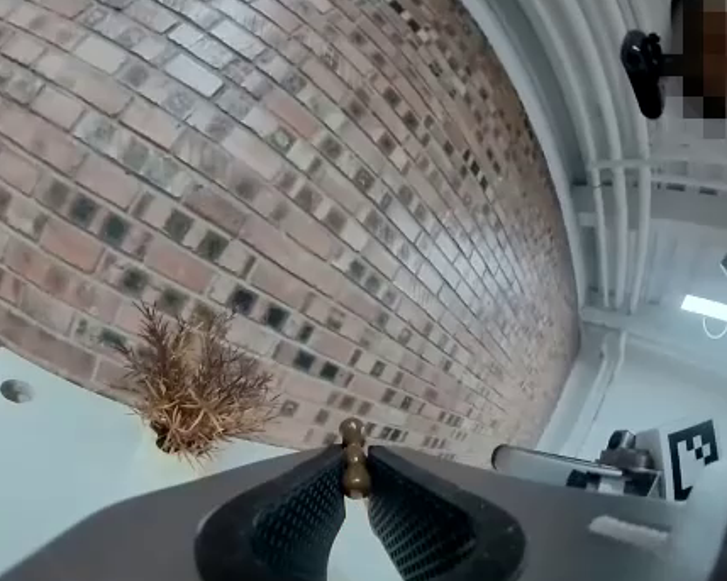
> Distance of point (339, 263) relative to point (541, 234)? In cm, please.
122.1 centimeters.
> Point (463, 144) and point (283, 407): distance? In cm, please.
92.7 centimeters.
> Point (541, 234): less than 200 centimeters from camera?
Yes.
